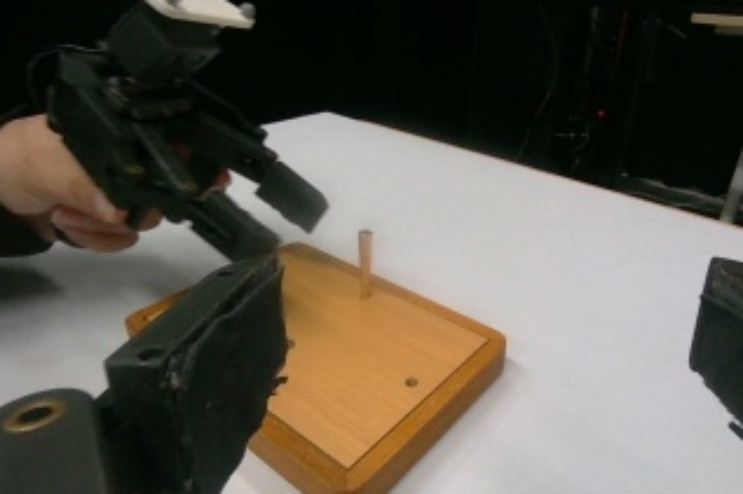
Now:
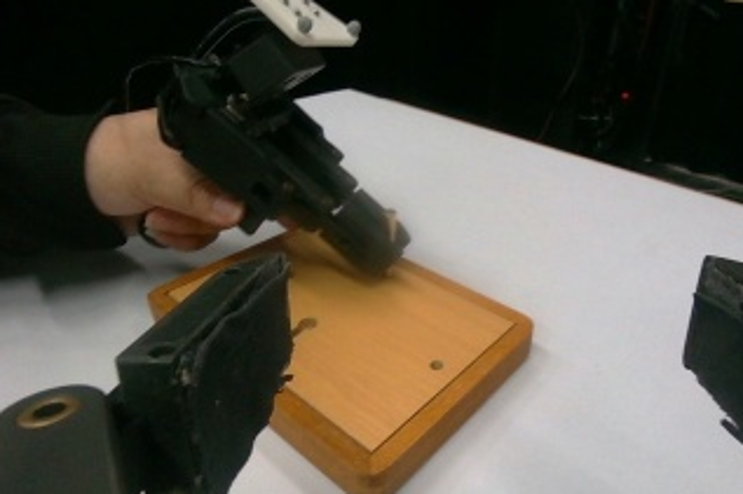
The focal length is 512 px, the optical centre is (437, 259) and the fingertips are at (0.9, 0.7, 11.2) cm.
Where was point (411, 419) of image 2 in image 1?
[386, 436]
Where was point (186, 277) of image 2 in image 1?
[167, 300]
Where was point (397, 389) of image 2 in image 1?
[373, 407]
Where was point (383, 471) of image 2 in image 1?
[359, 487]
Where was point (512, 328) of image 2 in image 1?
[485, 344]
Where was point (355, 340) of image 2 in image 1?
[329, 359]
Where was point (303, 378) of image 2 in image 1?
[279, 397]
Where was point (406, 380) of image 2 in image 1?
[382, 397]
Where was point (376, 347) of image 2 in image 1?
[351, 366]
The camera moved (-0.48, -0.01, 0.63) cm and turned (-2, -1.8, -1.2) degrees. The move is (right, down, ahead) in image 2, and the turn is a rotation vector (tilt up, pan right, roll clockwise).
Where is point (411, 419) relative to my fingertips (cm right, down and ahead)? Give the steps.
Same point in image 1: (386, 436)
Lens distortion: small, but the parallax is too slight for a reliable depth
Estimated depth ≈ 20.2 cm
Right of the camera = (x - centre x) × depth / focal length = (411 - 437) × 20.2 / 512 = -1.0 cm
Down from the camera = (y - centre y) × depth / focal length = (419 - 259) × 20.2 / 512 = 6.3 cm
From the fingertips = (right, down, depth) - fingertips = (-1.0, 6.3, 20.2) - (0.9, 0.7, 11.2) = (-1.9, 5.6, 9.0) cm
Between the fingers? no
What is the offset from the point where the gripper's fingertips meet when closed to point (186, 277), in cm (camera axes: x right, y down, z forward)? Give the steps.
Same point in image 1: (167, 300)
Lens distortion: small
Without the rotation = (167, 300) rotated by (2, 1.8, 1.2) degrees = (187, 276)
Disparity in x = 187 - 186 = 1 px, too small to triangulate
Estimated depth ≈ 28.5 cm
Right of the camera = (x - centre x) × depth / focal length = (186 - 437) × 28.5 / 512 = -14.0 cm
Down from the camera = (y - centre y) × depth / focal length = (277 - 259) × 28.5 / 512 = 1.0 cm
From the fingertips = (right, down, depth) - fingertips = (-14.0, 1.0, 28.5) - (0.9, 0.7, 11.2) = (-14.9, 0.3, 17.3) cm
Between the fingers? no
